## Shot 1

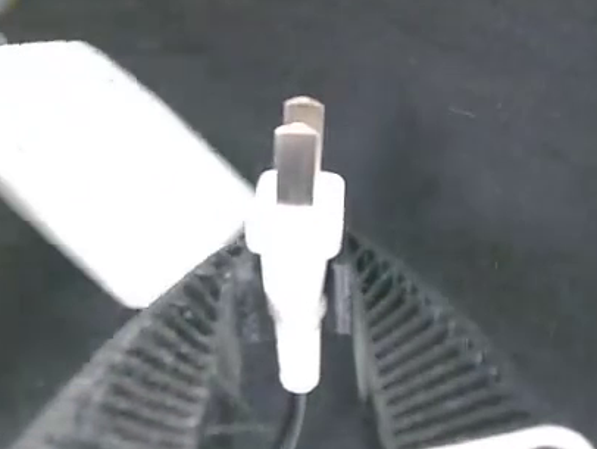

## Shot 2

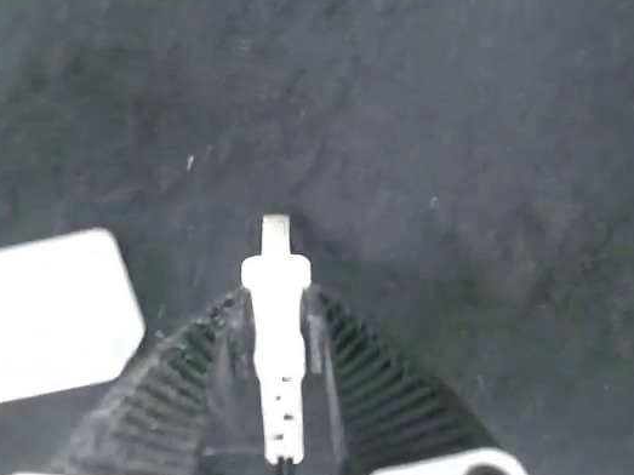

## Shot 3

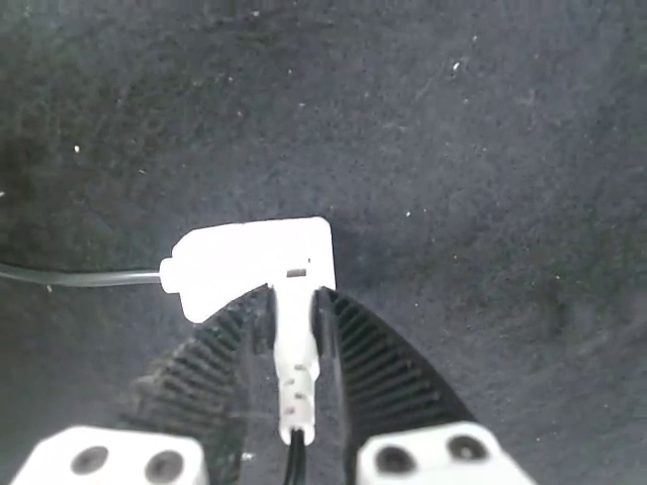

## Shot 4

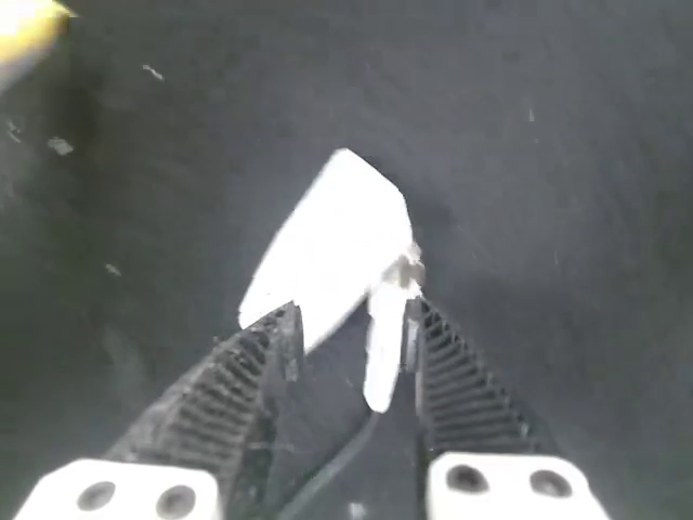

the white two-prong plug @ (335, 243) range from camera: 5.5 inches
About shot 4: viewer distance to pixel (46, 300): 6.0 inches
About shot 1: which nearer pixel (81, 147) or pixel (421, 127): pixel (81, 147)
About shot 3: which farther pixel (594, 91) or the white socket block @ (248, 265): the white socket block @ (248, 265)
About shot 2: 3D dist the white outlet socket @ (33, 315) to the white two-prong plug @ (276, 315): 2.4 inches
